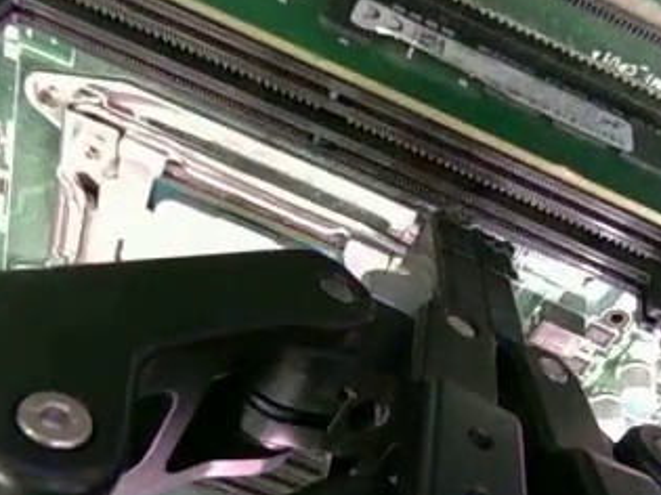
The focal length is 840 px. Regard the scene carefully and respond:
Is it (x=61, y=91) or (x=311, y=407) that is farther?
(x=61, y=91)

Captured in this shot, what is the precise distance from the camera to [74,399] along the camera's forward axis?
0.248 feet

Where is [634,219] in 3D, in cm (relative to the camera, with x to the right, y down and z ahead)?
(5.6, -0.5, 15.2)

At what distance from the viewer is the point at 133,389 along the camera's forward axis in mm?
80

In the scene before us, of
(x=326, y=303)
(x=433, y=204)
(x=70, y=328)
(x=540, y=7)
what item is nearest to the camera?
(x=70, y=328)

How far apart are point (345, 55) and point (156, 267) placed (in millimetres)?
42

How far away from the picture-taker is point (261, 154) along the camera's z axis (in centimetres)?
17.0

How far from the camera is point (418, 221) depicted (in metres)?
0.17

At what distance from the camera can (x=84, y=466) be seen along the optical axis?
7.0 cm

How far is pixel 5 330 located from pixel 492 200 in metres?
0.10

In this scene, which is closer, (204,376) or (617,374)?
(204,376)

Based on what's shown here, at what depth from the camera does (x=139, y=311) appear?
90 millimetres

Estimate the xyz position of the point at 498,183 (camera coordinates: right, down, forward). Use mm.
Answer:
(31, -12, 156)

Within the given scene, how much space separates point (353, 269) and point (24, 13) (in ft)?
0.26

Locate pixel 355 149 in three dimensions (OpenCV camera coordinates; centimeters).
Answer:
(0.5, -1.8, 15.9)

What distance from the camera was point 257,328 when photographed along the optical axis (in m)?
0.10

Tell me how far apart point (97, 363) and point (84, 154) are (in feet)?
0.33

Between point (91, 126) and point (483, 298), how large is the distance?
0.09 metres

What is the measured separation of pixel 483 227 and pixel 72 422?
0.344 ft

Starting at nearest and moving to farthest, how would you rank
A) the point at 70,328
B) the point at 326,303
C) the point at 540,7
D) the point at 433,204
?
the point at 70,328 < the point at 326,303 < the point at 540,7 < the point at 433,204

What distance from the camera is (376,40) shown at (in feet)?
0.41

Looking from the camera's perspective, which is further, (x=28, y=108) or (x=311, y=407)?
(x=28, y=108)

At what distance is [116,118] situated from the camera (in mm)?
169
